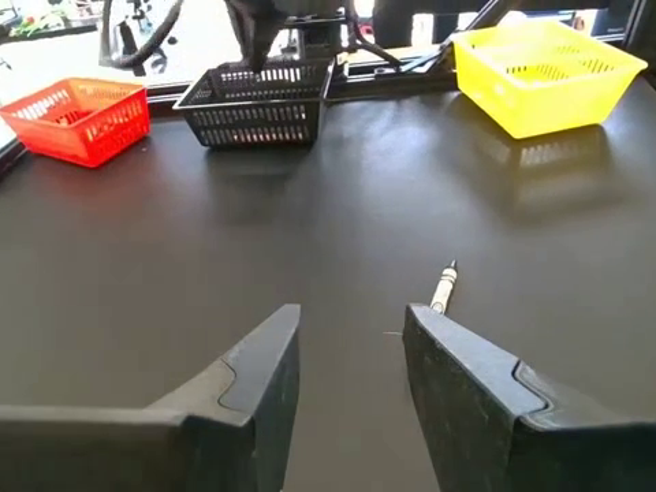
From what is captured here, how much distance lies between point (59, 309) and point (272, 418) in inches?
11.62

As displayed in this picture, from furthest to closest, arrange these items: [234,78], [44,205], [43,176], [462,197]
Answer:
[234,78] > [43,176] > [44,205] > [462,197]

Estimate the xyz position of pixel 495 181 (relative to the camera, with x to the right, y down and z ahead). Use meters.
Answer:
(0.138, -0.054, 0.375)

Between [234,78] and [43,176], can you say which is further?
[234,78]

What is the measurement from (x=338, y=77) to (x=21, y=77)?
3.42 meters

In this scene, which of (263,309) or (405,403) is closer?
(405,403)

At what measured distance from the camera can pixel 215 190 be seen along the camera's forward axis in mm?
407

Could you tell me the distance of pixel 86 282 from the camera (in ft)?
1.06

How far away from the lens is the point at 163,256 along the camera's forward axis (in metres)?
0.34

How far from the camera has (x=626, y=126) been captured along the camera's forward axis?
0.42m

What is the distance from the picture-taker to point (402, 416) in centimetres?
22.4

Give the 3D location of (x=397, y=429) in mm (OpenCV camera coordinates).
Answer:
(34, 91, 219)

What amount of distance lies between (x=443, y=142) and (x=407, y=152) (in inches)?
1.46

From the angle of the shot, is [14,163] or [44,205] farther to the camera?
[14,163]

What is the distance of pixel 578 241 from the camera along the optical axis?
311 mm

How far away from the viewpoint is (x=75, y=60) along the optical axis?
9.135 feet

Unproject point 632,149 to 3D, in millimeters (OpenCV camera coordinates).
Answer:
(260, -82, 394)

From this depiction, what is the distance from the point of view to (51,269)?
338 millimetres

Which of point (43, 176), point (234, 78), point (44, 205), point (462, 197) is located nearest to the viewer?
point (462, 197)

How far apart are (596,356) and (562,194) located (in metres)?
0.15

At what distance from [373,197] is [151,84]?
1.408ft

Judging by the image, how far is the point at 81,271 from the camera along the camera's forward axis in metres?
0.33

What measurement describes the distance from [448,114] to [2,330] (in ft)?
1.48
